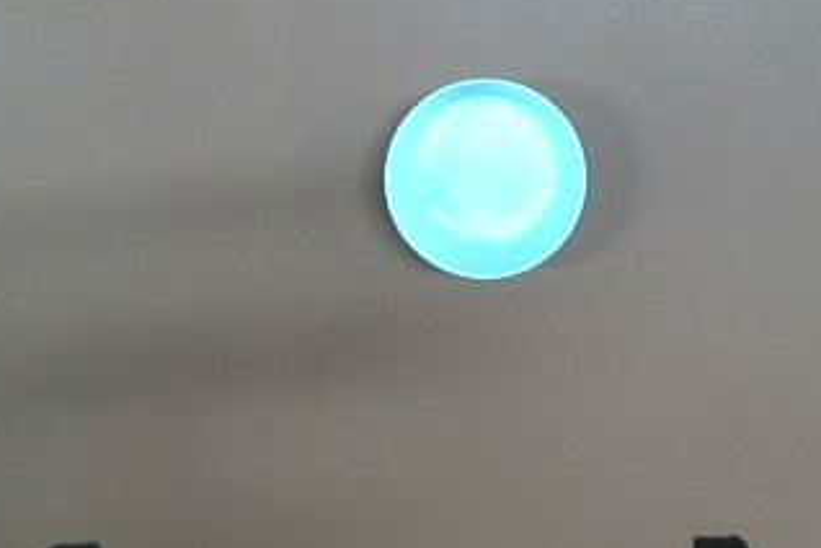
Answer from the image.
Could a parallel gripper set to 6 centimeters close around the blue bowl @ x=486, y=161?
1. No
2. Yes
1
